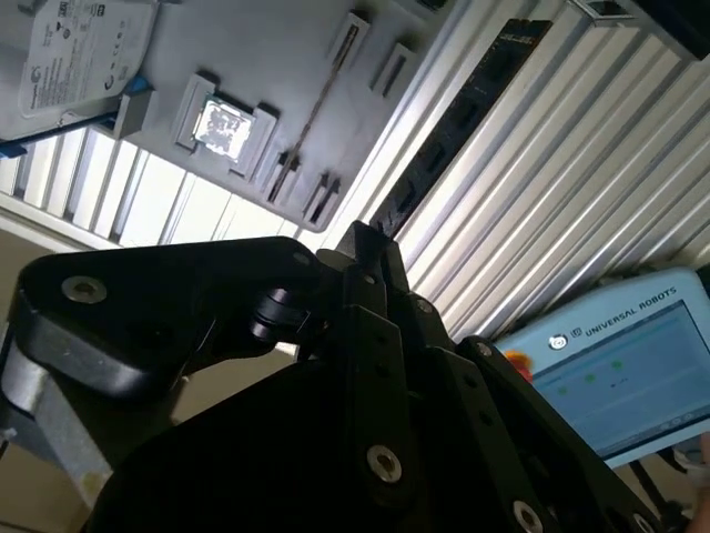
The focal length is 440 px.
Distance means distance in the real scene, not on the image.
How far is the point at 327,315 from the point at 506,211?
0.977 ft

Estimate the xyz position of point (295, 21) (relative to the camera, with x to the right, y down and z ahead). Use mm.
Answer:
(-39, -162, 290)

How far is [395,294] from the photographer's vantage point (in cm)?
12.1

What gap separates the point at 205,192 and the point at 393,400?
322 millimetres

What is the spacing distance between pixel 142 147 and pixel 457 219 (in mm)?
256

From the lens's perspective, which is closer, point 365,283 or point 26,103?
point 365,283

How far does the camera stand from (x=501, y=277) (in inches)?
15.66

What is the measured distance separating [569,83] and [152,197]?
336mm

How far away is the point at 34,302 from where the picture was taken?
2.52 inches

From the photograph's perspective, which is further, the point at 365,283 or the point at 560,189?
the point at 560,189

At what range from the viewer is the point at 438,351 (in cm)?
9.7

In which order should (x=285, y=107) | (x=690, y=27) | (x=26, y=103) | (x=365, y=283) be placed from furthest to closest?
(x=285, y=107) → (x=26, y=103) → (x=690, y=27) → (x=365, y=283)

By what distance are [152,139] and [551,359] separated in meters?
0.38

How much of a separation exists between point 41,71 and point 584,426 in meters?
0.52

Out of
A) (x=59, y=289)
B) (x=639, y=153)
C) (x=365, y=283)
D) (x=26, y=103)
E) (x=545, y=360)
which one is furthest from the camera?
(x=545, y=360)

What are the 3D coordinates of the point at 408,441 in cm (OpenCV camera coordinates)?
(0.9, 2.8, 6.9)

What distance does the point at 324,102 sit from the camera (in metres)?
0.32

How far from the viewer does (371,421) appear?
6.8cm

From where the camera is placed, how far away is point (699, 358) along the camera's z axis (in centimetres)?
39.9

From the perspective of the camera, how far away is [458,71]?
314 mm

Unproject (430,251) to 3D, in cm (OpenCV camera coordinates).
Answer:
(6.7, -1.3, 38.5)

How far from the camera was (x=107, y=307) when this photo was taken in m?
0.07

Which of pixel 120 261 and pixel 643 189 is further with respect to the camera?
pixel 643 189
